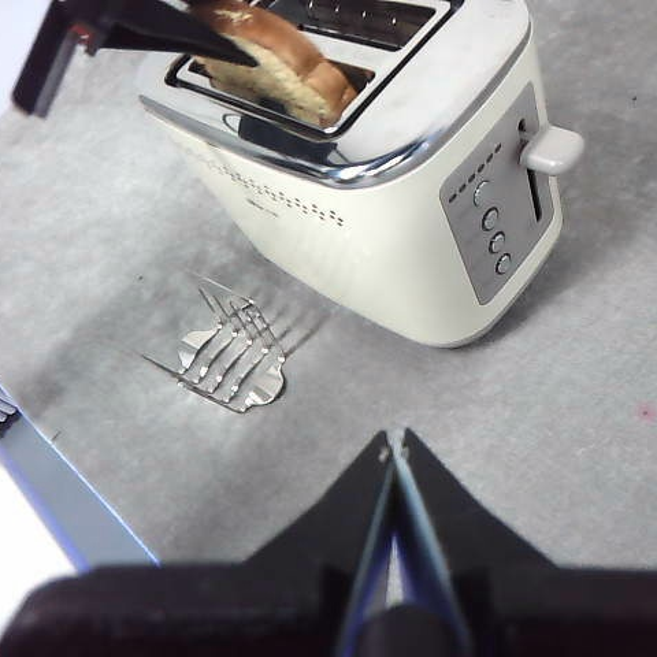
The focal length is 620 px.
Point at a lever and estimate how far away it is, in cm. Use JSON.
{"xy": [552, 147], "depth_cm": 32.7}
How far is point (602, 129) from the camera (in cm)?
48.3
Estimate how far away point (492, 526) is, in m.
0.090
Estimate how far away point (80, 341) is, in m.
0.546
